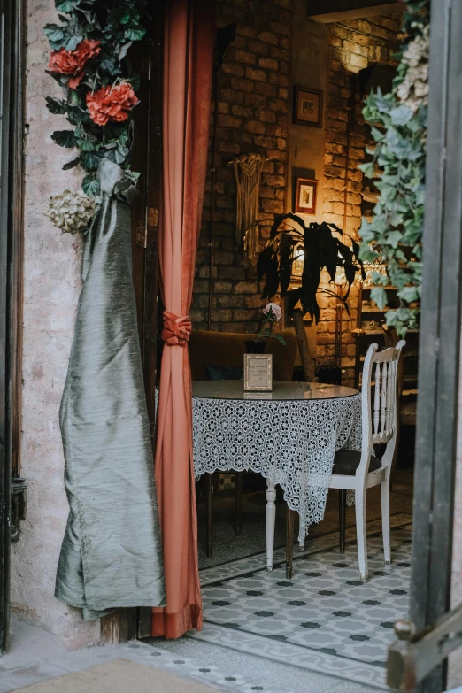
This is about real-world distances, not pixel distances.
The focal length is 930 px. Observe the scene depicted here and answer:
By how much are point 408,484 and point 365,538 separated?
2690 mm

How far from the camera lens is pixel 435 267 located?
2094 millimetres

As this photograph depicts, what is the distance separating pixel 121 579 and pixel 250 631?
0.67m

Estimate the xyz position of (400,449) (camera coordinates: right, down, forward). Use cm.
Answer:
(142, 86, 780)

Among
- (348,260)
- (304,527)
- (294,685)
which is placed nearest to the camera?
(294,685)

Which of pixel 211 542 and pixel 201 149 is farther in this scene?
pixel 211 542

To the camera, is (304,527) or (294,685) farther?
(304,527)

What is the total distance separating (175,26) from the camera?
3.48m

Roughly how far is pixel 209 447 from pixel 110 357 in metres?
1.40

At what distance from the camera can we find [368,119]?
2.36 m

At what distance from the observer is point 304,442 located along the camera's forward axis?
4.49 meters

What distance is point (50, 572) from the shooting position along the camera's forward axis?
11.5ft

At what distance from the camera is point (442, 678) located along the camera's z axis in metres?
2.16

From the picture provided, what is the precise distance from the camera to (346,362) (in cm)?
784

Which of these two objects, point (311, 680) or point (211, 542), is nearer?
point (311, 680)

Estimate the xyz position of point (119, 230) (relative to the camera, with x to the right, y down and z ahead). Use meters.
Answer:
(-0.40, -0.41, 3.34)

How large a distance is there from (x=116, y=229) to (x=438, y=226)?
153cm

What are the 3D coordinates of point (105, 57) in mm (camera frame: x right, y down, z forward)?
(-439, -1015, 3275)

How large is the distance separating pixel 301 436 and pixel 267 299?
2.56 metres

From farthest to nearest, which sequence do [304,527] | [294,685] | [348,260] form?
[348,260] > [304,527] > [294,685]

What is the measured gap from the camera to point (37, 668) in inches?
127

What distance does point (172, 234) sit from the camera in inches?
141

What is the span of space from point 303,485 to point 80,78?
220 centimetres
